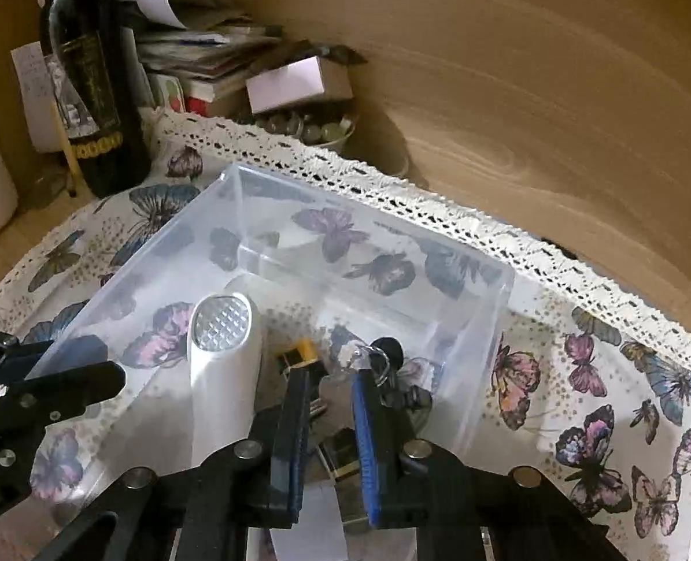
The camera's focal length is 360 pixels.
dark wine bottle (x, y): [93, 84]
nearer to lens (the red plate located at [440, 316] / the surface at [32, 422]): not in the image
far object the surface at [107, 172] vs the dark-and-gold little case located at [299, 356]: the surface at [107, 172]
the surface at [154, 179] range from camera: 298 mm
